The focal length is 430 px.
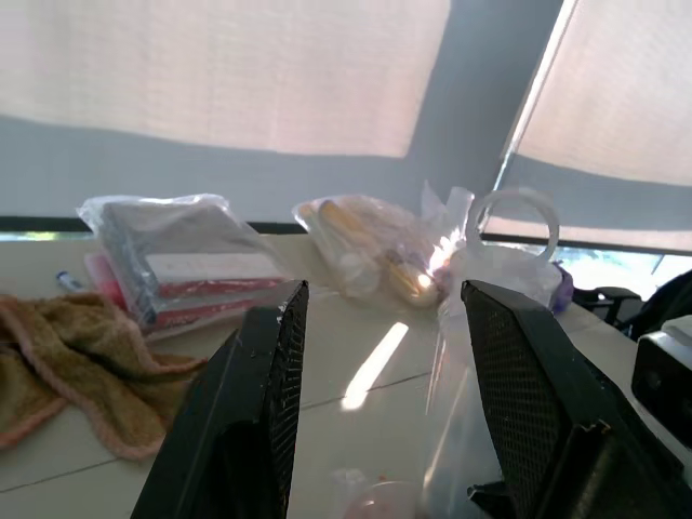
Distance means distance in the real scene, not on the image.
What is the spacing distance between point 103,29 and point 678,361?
803 millimetres

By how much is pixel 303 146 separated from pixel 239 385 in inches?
34.65

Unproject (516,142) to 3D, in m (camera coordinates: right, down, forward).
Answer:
(0.471, -0.324, 1.166)

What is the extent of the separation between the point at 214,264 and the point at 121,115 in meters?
0.398

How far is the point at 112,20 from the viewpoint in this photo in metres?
0.649

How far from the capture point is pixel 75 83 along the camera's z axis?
666mm

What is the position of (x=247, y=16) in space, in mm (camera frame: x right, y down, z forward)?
(-172, -425, 737)

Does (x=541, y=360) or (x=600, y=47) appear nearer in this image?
(x=541, y=360)

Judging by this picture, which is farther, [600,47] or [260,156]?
[600,47]

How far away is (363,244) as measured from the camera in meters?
0.660

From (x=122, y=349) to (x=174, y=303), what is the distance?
7.7 cm

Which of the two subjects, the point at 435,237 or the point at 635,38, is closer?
the point at 435,237

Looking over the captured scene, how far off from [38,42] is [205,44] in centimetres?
24.4

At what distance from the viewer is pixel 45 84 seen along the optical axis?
2.138 ft

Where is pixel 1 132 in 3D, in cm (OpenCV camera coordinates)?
(-53.8, -19.8, 65.7)

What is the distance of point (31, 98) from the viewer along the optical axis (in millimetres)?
653

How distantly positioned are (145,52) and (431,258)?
57.4 centimetres

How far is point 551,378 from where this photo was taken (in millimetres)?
63

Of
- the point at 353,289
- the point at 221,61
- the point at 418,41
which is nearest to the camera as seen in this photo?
the point at 353,289

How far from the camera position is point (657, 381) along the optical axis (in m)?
0.189

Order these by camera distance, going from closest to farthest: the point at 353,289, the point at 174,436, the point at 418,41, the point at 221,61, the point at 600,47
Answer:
the point at 174,436 → the point at 353,289 → the point at 221,61 → the point at 418,41 → the point at 600,47

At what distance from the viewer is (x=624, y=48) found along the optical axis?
1.119m

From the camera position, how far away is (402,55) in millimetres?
906
